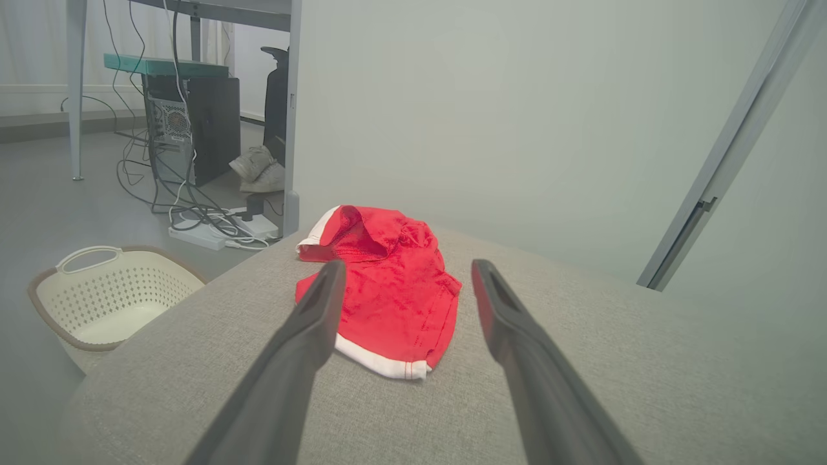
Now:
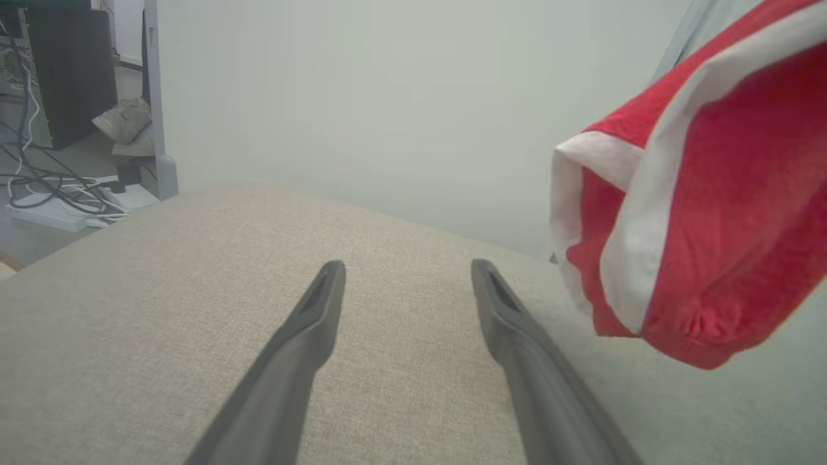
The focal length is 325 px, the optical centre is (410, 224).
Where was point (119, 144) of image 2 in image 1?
[245, 183]
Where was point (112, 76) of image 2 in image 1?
[239, 129]
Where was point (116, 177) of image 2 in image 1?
[245, 208]
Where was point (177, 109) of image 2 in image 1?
[306, 154]
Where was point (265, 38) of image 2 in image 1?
[377, 98]
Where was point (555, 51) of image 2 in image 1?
[632, 93]
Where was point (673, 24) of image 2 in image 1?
[749, 62]
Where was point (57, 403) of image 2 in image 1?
hidden
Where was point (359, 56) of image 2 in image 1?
[453, 108]
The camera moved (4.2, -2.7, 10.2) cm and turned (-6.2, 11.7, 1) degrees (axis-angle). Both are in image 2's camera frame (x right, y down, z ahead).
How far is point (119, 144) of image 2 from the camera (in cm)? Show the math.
In image 1: (245, 183)
Lens distortion: too large to triangulate
Depth ≈ 114.9 cm
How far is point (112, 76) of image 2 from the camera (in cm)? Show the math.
In image 1: (239, 129)
Lens distortion: too large to triangulate
Depth ≈ 136.3 cm
